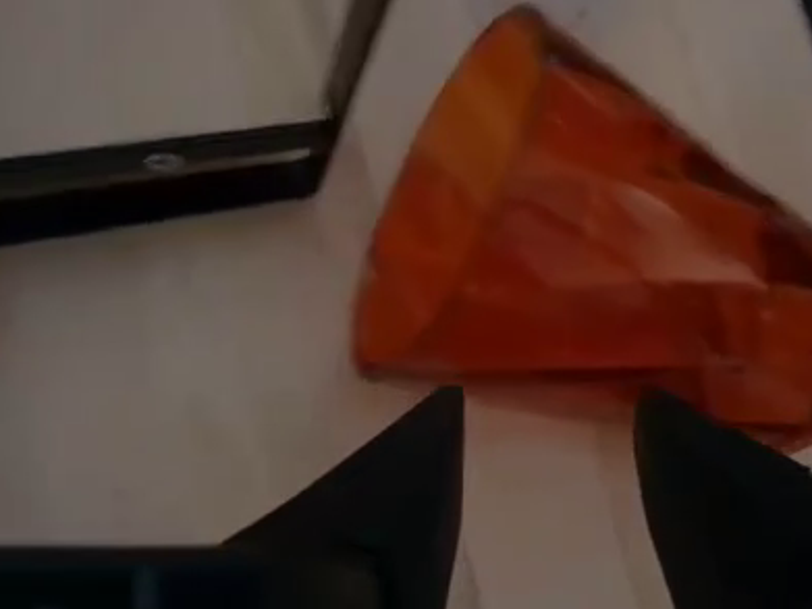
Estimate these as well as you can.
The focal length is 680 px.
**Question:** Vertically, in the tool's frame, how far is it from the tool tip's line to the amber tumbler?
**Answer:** up by 0.7 in

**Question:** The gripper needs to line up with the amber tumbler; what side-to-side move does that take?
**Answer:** right by 0.3 in

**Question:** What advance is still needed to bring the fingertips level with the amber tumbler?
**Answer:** 1.3 in

